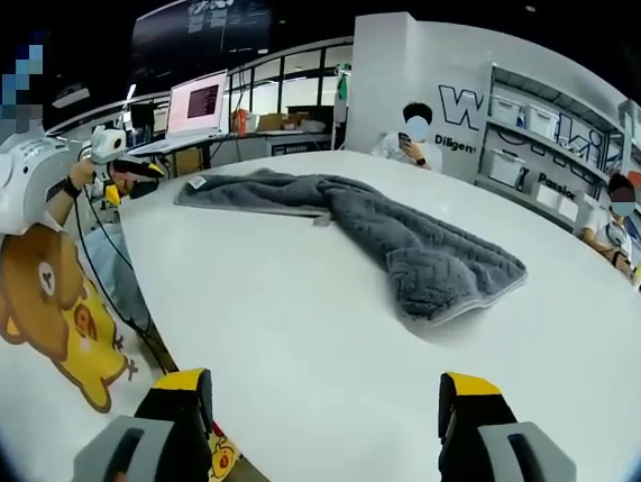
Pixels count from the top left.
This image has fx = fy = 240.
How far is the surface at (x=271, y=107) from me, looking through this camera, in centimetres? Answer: Somewhere near 425.7 centimetres.
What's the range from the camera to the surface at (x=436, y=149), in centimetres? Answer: That's 157.9 centimetres.
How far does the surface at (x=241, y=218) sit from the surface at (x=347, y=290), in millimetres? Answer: Close to 249 millimetres.
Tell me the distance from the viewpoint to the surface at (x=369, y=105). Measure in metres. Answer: About 2.478 metres from the camera.
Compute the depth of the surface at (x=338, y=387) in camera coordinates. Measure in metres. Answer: Estimated at 0.157 metres.
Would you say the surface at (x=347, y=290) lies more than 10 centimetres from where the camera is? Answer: Yes.
